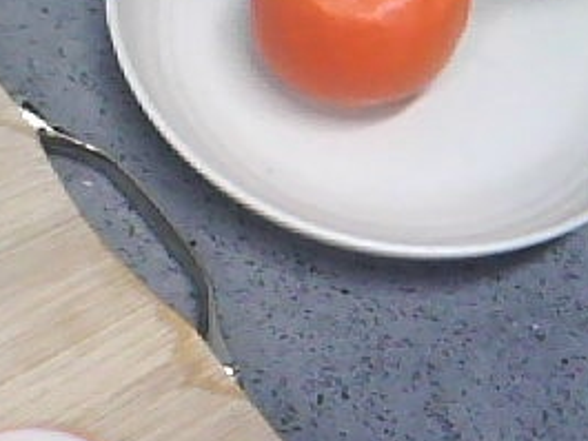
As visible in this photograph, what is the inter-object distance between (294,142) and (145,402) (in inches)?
4.58

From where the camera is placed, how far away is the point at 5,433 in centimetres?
26.6

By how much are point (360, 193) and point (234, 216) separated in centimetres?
4.4

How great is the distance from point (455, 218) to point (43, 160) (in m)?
0.132

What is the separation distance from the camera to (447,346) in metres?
0.333

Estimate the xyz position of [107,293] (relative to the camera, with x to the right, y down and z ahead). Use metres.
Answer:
(-0.051, 0.020, 0.298)

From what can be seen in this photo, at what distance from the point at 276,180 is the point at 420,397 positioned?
0.083 metres

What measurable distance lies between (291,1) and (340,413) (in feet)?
0.410

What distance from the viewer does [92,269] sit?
30.1 cm

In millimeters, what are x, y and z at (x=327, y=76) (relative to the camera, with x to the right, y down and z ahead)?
(10, -45, 341)

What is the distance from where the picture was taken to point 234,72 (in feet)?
1.220

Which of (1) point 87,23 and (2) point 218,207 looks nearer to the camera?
(2) point 218,207

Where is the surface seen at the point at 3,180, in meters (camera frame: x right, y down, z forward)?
(-0.083, -0.011, 0.312)

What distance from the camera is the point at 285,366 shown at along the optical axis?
31.6 cm

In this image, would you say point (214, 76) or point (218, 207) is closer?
point (218, 207)

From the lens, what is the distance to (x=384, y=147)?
1.213 ft

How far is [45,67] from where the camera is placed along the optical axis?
361 millimetres

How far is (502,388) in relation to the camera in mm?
328

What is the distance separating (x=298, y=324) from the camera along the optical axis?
32.5cm

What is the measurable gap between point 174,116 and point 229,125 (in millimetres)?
25

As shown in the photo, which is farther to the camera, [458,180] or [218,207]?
[458,180]
